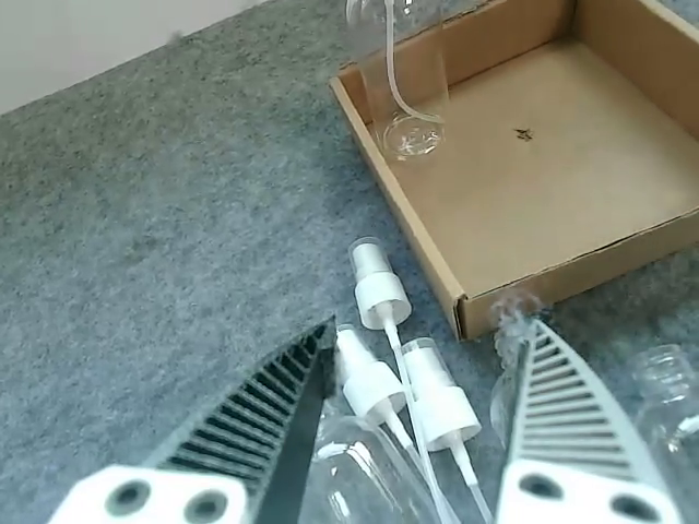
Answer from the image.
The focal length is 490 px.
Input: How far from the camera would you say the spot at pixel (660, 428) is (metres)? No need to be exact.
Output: The spot at pixel (660, 428) lies at roughly 0.18 metres from the camera.
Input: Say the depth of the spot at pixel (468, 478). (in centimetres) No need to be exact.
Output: The spot at pixel (468, 478) has a depth from the camera of 18 centimetres.
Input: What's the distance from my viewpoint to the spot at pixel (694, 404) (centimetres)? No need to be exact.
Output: The camera sees the spot at pixel (694, 404) at a depth of 18 centimetres.
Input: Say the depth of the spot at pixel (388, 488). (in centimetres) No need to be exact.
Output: Along the camera's viewing axis, the spot at pixel (388, 488) is 19 centimetres out.
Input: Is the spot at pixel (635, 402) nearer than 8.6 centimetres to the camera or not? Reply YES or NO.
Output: NO.
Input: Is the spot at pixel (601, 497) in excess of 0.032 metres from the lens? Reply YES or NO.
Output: YES.
